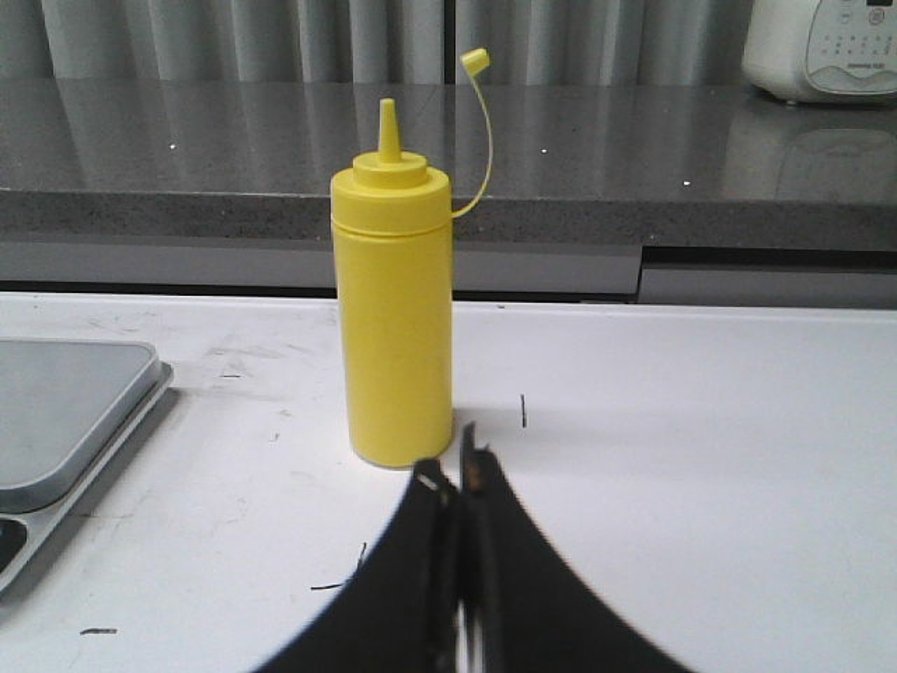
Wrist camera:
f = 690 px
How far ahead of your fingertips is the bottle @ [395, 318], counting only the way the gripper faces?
23.4 centimetres.
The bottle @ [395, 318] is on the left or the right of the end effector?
Left.
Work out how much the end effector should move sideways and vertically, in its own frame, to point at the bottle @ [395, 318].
3.0 centimetres left and 5.3 centimetres down.
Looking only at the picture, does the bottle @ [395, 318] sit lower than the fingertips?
No.
